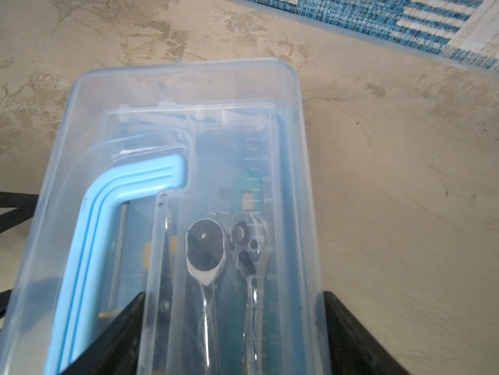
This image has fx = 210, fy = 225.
The gap between the jaw tips and the blue handle at <119, 202> is about 0.08 meters.
